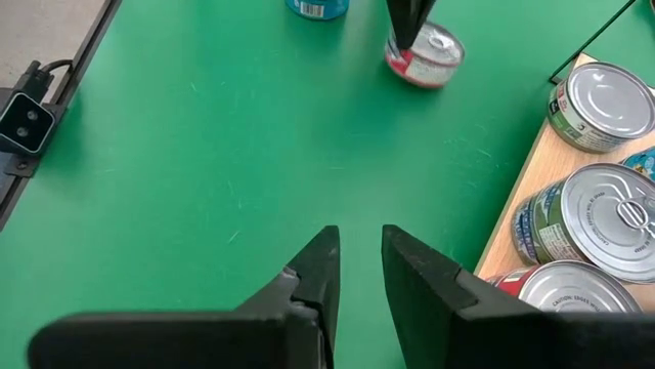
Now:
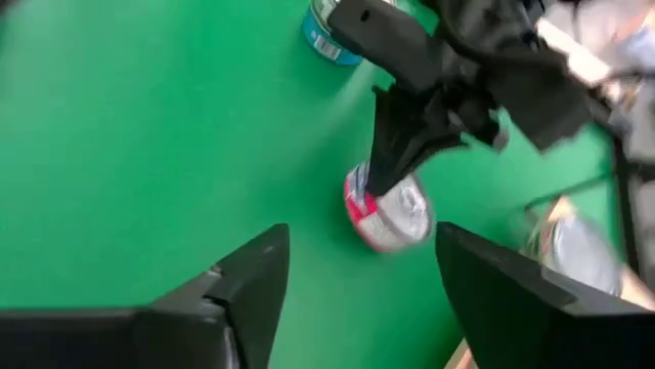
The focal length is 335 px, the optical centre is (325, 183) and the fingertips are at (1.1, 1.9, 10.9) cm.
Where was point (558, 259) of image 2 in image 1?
[577, 107]
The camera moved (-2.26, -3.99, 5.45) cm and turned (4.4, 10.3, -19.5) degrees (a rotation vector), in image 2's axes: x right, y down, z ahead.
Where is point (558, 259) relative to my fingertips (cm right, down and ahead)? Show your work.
In image 1: (577, 107)
Lens distortion: small
Corrected for the turn = (577, 107) rotated by (-4.4, -10.3, 19.5) degrees = (498, 209)
Shift in x = 498 - 558 = -60 px
Pixels from centre = 498 - 325 = 173 px
Depth = (focal length × move right - pixels from centre × move ahead) / shift = (335 × (-2.26) - 173 × 5.45) / (-60) = (-757.1 - 942.85) / (-60) = -1699.95 / (-60) = 28.3 cm
Right of the camera ≈ 20.0 cm
Down from the camera ≈ 6.5 cm
Offset = (right, down, depth) - fingertips = (20.0, 6.5, 28.3) - (1.1, 1.9, 10.9) = (18.9, 4.6, 17.4) cm
Would the fingertips close on that exact spot? no
